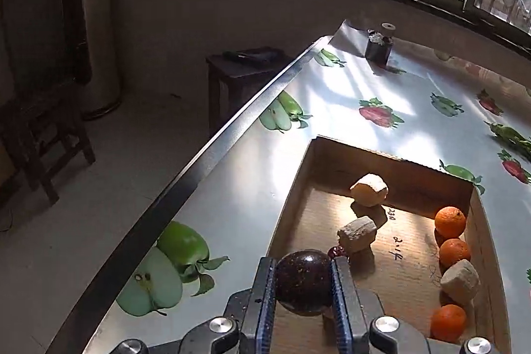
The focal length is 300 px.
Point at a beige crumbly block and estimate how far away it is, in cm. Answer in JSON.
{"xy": [369, 191], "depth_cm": 29.9}
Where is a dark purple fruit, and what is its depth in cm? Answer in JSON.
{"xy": [303, 289], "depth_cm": 10.8}
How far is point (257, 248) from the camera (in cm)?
26.0
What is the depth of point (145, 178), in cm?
126.9
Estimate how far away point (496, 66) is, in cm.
109.6
